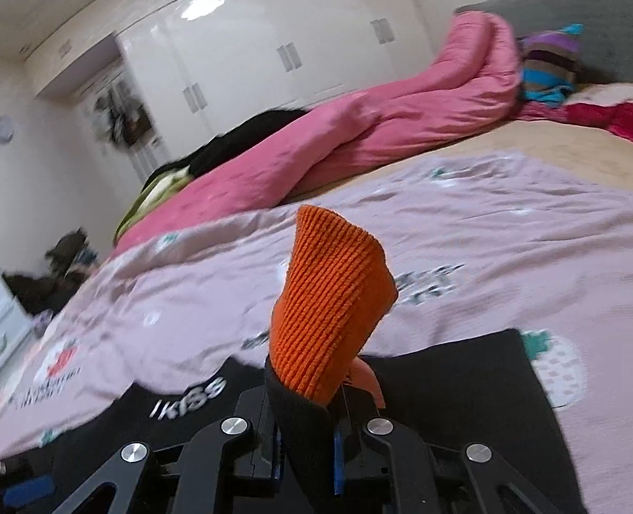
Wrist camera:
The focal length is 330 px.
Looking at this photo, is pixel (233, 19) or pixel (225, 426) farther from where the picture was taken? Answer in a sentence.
The more distant is pixel (233, 19).
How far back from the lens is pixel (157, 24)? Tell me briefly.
189 cm, roughly.
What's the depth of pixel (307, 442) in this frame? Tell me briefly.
Approximately 8 cm.
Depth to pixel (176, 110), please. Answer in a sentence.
It's roughly 225 cm from the lens.
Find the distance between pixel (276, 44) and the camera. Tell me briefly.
Maybe 214 cm.
